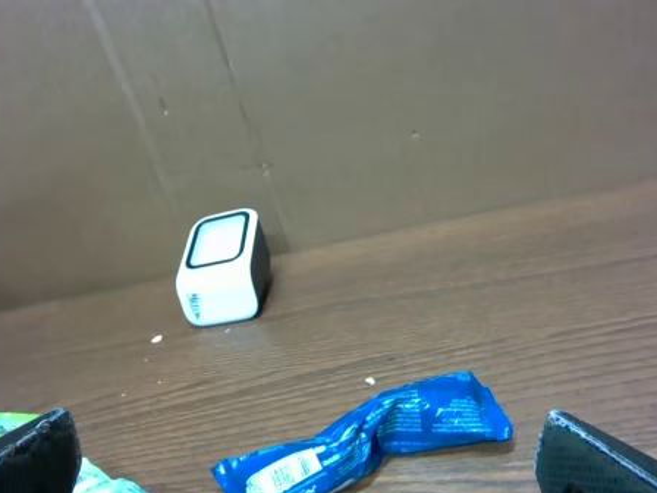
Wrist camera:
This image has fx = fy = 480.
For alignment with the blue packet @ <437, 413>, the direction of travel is right.
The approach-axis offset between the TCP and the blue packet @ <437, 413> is 16.1 cm.
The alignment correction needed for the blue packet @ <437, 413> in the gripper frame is 8.2 cm to the right and 13.9 cm down.
